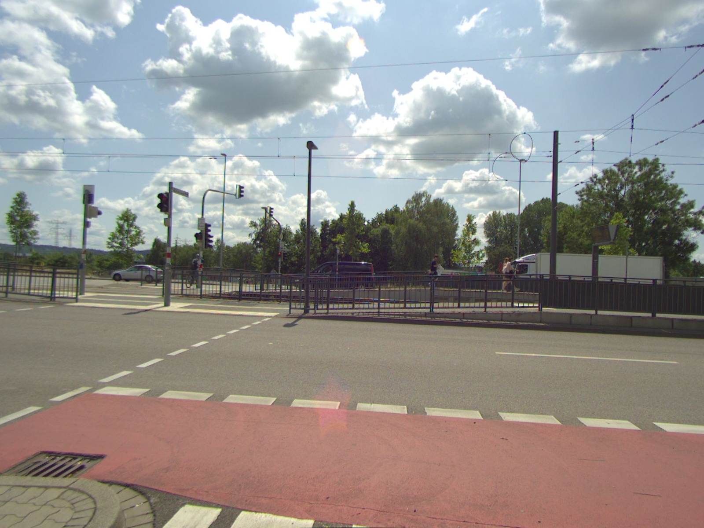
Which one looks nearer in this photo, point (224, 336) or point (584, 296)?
point (224, 336)

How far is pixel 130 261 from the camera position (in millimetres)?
44839

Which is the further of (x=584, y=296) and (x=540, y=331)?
(x=584, y=296)

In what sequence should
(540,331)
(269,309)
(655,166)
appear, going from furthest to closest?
1. (655,166)
2. (269,309)
3. (540,331)

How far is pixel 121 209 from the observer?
44.5 meters

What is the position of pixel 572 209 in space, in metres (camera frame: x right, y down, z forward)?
(31.63, -7.54, 61.99)

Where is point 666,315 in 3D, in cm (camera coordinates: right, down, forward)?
(803, 126, 1100)

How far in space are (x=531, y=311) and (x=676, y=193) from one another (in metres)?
53.5

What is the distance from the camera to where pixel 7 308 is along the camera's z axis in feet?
34.3

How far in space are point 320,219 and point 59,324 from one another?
63.4m

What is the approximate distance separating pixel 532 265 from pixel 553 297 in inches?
960

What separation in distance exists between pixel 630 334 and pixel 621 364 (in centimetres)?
396

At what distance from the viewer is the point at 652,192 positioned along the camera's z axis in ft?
171

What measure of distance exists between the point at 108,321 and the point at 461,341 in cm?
729

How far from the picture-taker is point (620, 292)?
11250mm

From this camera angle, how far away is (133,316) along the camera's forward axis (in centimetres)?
1037

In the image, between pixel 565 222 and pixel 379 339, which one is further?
pixel 565 222

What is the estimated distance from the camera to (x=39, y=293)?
1272cm

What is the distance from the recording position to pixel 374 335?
885cm

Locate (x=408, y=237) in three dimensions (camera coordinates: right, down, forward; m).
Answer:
(8.49, -3.77, 64.28)

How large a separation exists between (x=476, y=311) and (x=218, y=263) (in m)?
35.7

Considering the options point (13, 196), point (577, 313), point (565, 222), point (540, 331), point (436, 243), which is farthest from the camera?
point (436, 243)

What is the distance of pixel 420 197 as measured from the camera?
69338 mm
